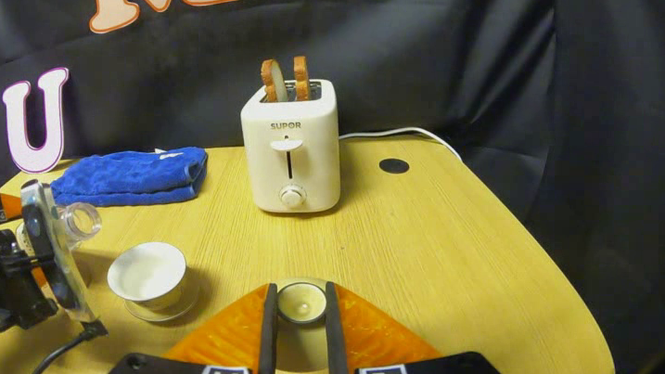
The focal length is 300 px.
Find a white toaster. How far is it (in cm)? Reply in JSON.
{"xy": [291, 128], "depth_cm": 33.9}
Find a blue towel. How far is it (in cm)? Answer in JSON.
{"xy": [127, 177], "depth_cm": 48.1}
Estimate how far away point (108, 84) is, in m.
0.554
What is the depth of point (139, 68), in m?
0.542
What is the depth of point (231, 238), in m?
0.365
